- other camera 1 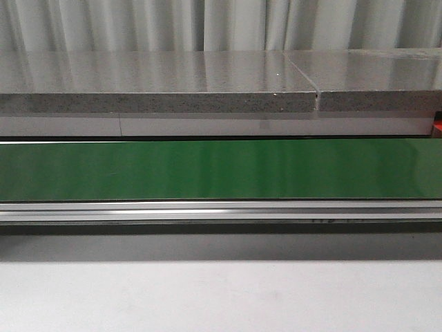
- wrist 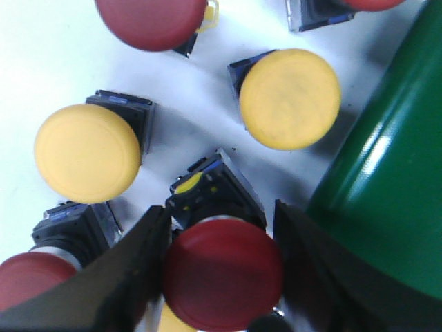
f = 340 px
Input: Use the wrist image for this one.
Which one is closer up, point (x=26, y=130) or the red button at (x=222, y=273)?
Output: the red button at (x=222, y=273)
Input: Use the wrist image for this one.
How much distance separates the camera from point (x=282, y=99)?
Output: 12.6cm
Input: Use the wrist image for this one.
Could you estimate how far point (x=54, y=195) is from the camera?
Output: 20.7cm
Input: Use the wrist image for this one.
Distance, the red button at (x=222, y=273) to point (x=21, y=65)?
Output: 16.3cm
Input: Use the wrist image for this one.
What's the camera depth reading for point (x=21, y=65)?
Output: 18.7cm
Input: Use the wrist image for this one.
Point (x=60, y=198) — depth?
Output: 20.7cm
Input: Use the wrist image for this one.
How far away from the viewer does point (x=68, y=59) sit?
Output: 18.8cm
